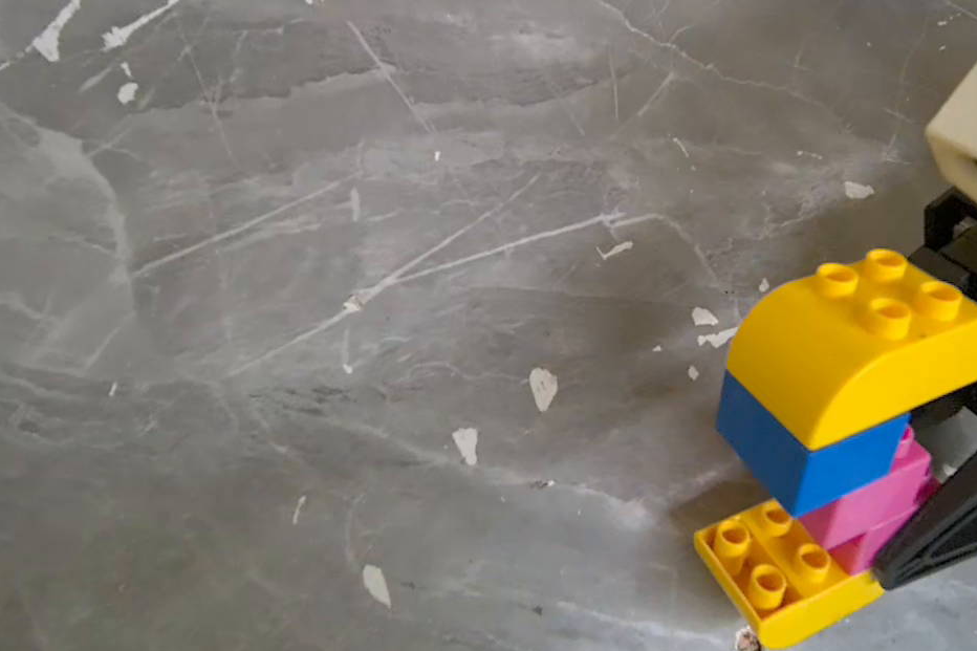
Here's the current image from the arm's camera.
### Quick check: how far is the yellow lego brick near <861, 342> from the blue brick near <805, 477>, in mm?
Around 31 millimeters.

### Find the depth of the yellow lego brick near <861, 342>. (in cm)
About 15.8 centimeters.

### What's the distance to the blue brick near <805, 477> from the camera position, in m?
It's roughly 0.161 meters from the lens.

